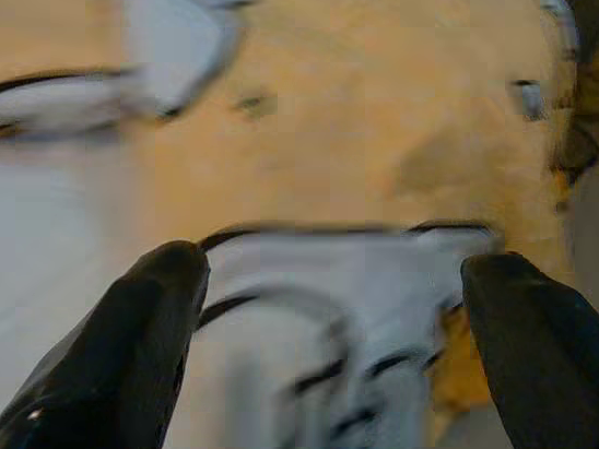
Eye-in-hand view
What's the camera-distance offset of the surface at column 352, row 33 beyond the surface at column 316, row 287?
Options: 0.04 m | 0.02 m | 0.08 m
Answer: 0.08 m
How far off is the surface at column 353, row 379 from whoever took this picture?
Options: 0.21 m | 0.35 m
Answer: 0.21 m
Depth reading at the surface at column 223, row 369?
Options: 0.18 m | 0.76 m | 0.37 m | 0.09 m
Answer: 0.18 m
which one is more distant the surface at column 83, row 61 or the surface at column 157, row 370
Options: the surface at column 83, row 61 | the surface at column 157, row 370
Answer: the surface at column 83, row 61
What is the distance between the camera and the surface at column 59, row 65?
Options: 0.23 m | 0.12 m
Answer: 0.23 m
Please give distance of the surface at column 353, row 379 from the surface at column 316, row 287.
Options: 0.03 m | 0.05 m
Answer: 0.05 m
